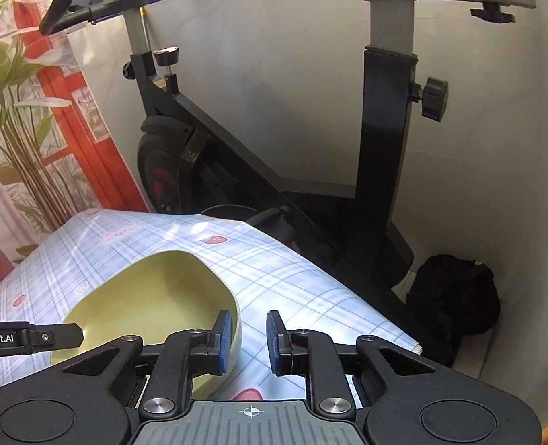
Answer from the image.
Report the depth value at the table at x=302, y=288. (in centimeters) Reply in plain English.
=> It's 21.9 cm away.
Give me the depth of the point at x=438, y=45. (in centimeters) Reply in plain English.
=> The depth is 46.0 cm.
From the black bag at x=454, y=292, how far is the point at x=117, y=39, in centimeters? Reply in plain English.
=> It comes to 129.9 cm.
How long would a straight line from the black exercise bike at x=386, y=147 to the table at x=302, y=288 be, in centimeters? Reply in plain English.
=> I get 25.3 cm.
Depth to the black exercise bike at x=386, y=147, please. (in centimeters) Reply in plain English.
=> 37.6 cm from the camera.
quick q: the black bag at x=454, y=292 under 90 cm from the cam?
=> yes
